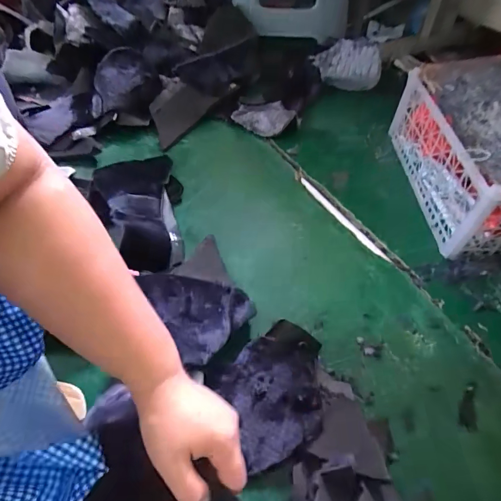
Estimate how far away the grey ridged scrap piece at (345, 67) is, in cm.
105.5
